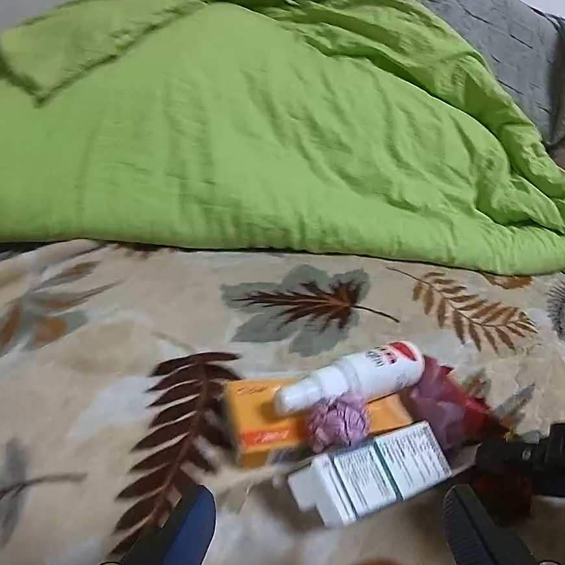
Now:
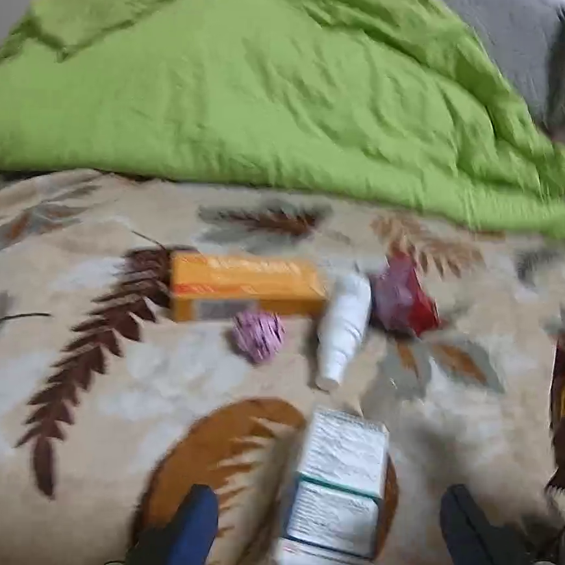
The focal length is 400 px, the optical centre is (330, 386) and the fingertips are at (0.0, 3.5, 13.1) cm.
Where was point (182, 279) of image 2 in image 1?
[246, 425]
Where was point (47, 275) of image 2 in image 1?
[64, 413]
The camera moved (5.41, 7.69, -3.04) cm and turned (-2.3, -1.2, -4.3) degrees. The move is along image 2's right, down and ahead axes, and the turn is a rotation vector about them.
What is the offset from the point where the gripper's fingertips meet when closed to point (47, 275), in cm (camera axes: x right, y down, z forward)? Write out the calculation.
Match in image 1: (64, 413)
Lens distortion: too large to triangulate
Depth by eye ≈ 22.9 cm
Right of the camera ≈ -20.6 cm
Down from the camera ≈ -8.1 cm
Offset = (right, down, depth) − fingertips = (-20.6, -8.1, 22.9) − (0.0, 3.5, 13.1) = (-20.6, -11.6, 9.8) cm
Between the fingers? no
